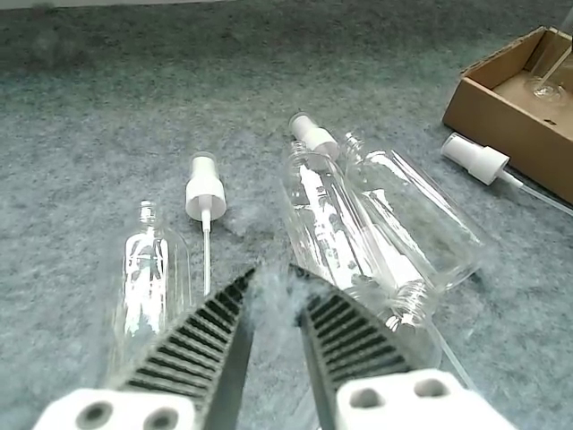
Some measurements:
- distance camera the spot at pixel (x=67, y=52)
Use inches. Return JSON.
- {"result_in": 12.8}
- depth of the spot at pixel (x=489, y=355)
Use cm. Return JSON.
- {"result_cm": 20.7}
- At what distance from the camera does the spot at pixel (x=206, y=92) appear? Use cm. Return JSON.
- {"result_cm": 31.5}
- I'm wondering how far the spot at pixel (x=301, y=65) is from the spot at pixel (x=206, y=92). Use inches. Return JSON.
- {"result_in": 3.6}
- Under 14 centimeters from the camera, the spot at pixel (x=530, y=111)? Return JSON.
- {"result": false}
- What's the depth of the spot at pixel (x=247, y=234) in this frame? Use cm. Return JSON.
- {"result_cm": 23.5}
